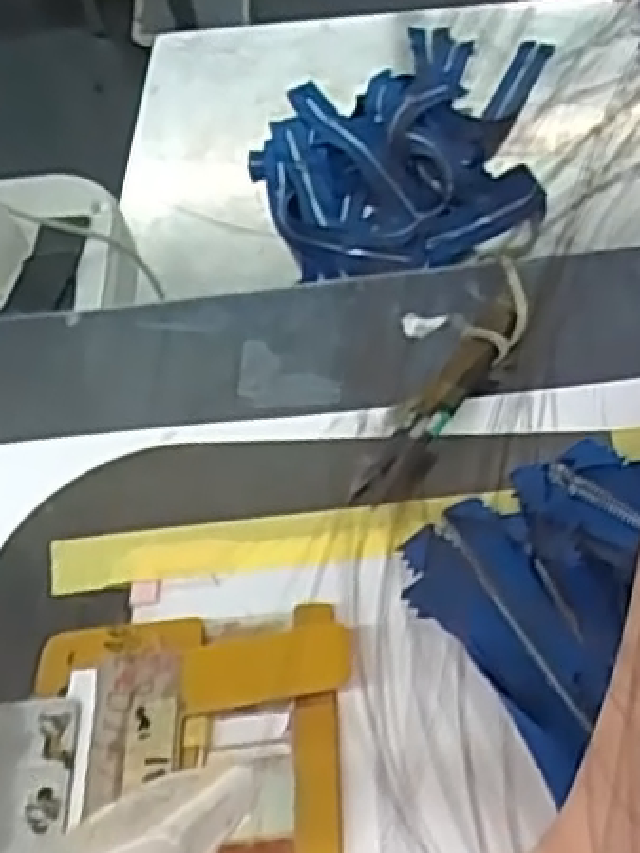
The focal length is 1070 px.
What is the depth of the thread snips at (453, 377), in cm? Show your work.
Opposite edges: (519, 267), (351, 505)
True size ~ 12.7 cm
Apparent size = sqrt((519 - 351)**2 + (505 - 267)**2) = 291 px
Distance = focal length * true size / apparent size = 1070 * 12.7 / 291 = 46.7 cm
